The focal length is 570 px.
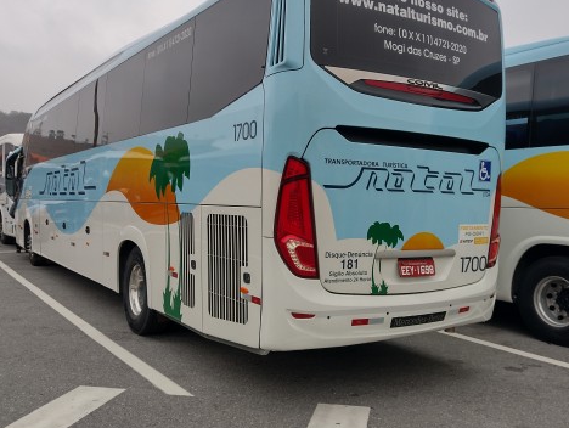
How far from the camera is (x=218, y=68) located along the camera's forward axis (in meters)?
4.86

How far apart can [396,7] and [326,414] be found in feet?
10.3

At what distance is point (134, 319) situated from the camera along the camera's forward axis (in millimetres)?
6522

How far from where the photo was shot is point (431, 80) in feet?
14.7

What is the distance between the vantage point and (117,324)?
7.05 m

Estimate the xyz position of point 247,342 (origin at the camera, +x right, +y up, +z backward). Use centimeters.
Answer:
(-27, -93, -420)

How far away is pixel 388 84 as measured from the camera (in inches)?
167

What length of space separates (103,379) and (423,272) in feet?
9.09

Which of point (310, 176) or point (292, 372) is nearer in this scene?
point (310, 176)

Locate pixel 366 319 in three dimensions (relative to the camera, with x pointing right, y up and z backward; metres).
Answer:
(0.59, -0.76, -4.10)

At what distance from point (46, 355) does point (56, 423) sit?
1.77 metres

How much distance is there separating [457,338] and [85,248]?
5.19 m

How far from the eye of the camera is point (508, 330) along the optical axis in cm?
674

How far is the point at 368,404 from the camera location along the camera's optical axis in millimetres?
4302

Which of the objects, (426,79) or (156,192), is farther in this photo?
(156,192)

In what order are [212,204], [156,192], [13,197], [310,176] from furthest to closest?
[13,197] > [156,192] > [212,204] > [310,176]

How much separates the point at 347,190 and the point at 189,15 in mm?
2762

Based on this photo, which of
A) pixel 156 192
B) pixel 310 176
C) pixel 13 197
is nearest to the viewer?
pixel 310 176

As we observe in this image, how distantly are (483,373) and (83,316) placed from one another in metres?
4.95

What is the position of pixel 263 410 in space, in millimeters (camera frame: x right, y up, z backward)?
(-149, -1423, -4207)

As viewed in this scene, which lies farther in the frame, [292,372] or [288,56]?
[292,372]

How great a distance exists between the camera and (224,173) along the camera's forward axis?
4.49 meters

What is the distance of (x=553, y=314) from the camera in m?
6.18
